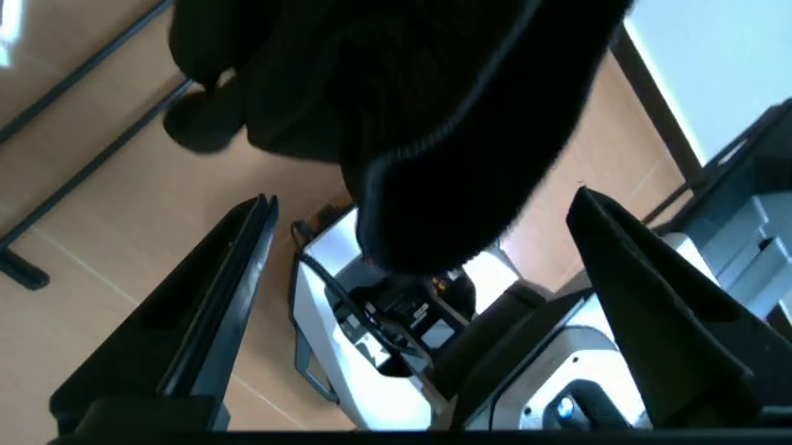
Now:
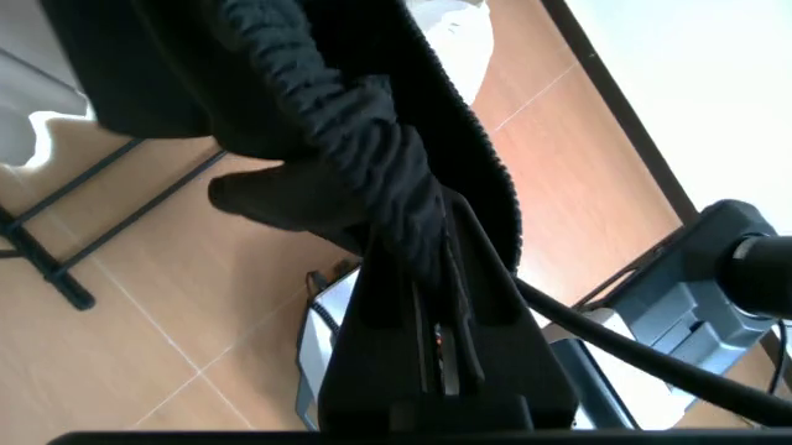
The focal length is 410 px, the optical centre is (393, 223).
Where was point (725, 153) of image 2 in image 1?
[713, 60]
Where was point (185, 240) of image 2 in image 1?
[144, 200]
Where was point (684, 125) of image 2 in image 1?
[672, 32]
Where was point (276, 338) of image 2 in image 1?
[263, 295]
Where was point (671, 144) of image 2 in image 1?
[656, 54]
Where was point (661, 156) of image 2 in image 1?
[646, 68]
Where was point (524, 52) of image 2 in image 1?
out of view
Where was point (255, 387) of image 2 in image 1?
[247, 348]
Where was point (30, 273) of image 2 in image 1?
out of view
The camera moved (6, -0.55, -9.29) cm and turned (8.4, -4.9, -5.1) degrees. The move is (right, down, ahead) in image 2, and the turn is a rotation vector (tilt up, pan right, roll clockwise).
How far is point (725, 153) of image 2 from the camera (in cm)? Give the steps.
Match in image 1: (713, 60)
Lens distortion: small
Without the rotation = (713, 60) rotated by (-8.4, 4.9, 5.1) degrees = (769, 148)
Shift in x = 769 - 725 = 44 px
Pixels from centre = 769 - 393 = 376 px
Depth = (focal length * move right - pixels from centre * move ahead) / shift = (410 * 6 - 376 * (-9.29)) / 44 = (2460 - (-3493.04)) / 44 = 5953.04 / 44 = 135.3 cm
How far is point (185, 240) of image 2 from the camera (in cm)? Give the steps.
Match in image 1: (144, 200)
Lens distortion: small
Without the rotation = (144, 200) rotated by (-8.4, 4.9, 5.1) degrees = (190, 240)
Shift in x = 190 - 185 = 5 px, too small to triangulate
Estimated depth: about 116.4 cm
